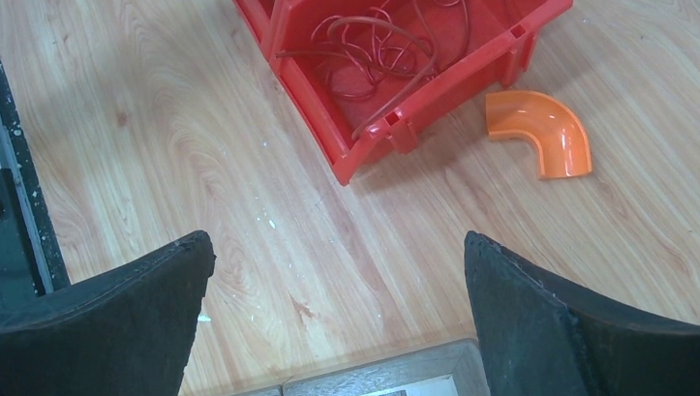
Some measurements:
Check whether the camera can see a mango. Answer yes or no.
no
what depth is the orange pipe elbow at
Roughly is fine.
The estimated depth of the orange pipe elbow from the camera is 29 cm.
